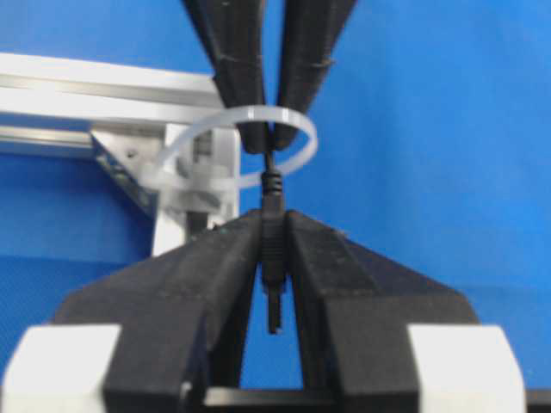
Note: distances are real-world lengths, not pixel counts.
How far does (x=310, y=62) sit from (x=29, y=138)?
126 mm

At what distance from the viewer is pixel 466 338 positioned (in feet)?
0.22

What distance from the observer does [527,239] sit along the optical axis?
0.827ft

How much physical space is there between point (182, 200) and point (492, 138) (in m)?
0.17

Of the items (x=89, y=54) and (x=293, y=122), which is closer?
(x=293, y=122)

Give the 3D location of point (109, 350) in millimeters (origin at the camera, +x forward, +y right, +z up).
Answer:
(66, -19, -18)

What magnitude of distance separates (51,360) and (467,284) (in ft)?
0.67

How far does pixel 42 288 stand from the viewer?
201mm

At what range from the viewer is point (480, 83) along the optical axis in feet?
1.00

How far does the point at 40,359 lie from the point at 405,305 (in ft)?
0.15

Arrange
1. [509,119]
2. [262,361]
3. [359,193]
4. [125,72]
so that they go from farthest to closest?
[509,119] → [359,193] → [125,72] → [262,361]

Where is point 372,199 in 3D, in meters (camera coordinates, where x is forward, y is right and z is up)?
(0.248, 0.048, 0.002)

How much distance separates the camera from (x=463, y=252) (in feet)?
0.79

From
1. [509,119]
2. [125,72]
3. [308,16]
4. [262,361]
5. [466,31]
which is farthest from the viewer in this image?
[466,31]

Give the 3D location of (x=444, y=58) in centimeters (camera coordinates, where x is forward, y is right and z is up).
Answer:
(31.0, 10.1, 8.2)

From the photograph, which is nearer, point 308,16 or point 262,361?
point 308,16

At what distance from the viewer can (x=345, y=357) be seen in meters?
0.07

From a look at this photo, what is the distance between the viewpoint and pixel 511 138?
11.22 inches

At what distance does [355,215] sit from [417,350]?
178 mm

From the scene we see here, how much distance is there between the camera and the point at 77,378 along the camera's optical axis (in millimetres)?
62

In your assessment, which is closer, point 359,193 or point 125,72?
point 125,72

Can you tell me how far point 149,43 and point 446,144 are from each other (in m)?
0.16

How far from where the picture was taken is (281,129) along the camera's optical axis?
6.59 inches
